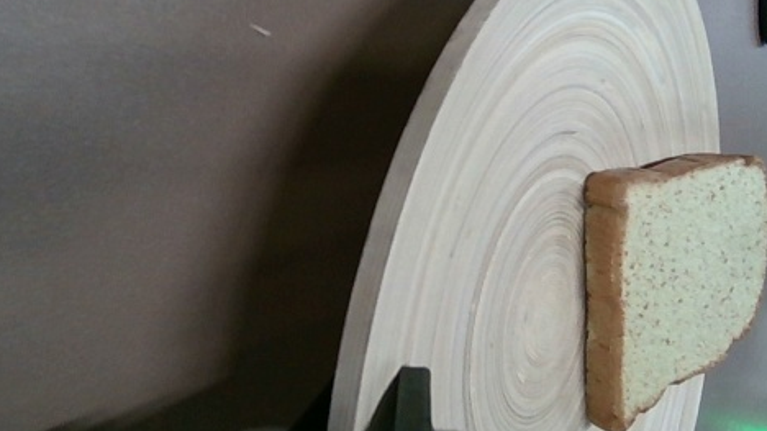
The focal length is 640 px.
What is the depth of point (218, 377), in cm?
15.2
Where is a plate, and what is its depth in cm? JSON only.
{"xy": [543, 141], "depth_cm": 22.5}
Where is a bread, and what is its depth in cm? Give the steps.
Pixel: (680, 279)
Endpoints: (677, 156), (677, 384)
Apparent span = 384 − 156 = 228 px
Physical span ≈ 11.0 cm
Distance from the camera = focal length × physical span ÷ apparent span = 640 × 11.0 ÷ 228 = 30.9 cm
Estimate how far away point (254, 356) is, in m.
0.159
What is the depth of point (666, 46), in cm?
26.9
